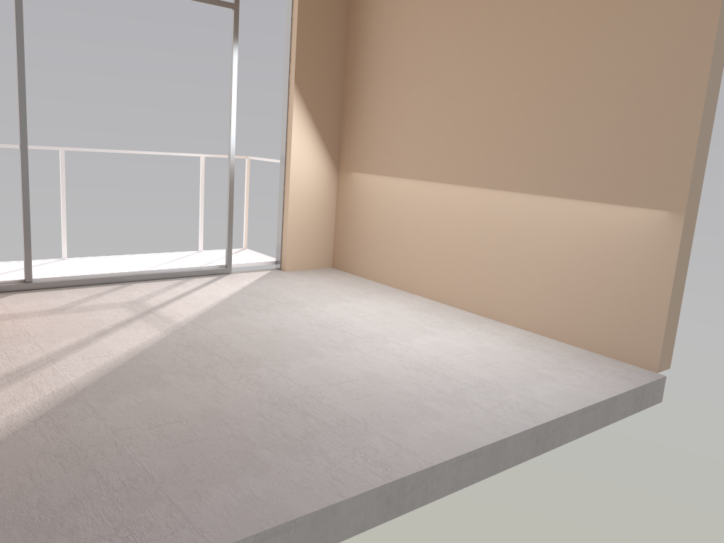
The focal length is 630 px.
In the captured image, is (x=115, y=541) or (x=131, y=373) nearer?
(x=115, y=541)

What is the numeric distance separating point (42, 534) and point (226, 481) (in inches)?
25.2

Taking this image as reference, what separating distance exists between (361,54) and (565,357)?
349 cm

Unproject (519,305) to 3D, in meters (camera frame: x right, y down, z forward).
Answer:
(1.20, 0.26, 4.80)

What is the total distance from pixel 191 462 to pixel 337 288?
326cm

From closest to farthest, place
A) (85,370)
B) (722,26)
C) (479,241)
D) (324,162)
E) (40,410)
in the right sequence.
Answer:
(40,410) → (85,370) → (722,26) → (479,241) → (324,162)

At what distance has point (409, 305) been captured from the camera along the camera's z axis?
17.4 ft

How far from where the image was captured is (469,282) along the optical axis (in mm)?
5174

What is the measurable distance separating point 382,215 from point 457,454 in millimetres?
3471

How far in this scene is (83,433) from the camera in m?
2.70

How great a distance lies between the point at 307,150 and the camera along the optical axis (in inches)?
242

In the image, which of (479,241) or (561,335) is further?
(479,241)

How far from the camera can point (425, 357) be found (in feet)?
13.1

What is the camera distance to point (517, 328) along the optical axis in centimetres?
481

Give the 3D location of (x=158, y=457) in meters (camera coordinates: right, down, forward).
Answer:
(-0.82, 0.75, 2.54)

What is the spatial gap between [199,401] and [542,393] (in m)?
1.87

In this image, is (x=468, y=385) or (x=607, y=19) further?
(x=607, y=19)

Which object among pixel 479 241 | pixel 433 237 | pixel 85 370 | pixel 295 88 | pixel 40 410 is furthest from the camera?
pixel 295 88

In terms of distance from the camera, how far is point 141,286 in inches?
207

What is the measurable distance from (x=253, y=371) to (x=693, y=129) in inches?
116

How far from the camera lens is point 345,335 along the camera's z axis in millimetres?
4328

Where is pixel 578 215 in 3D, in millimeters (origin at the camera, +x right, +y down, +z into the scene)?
(1505, -390, 4356)

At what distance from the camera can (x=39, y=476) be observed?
2.35 metres
